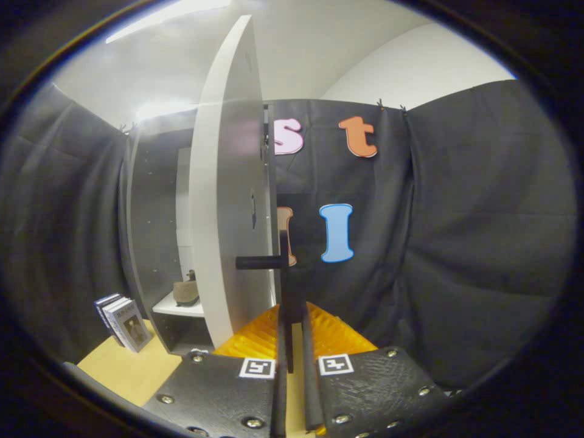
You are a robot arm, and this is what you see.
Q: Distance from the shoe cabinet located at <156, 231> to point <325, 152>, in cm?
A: 75.3
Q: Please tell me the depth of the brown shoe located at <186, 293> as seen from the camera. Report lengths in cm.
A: 44.4
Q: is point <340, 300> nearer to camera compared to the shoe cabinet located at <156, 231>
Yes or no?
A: No
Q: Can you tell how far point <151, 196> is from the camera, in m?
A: 0.479
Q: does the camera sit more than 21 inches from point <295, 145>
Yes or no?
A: Yes
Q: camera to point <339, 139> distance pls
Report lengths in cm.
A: 83.6
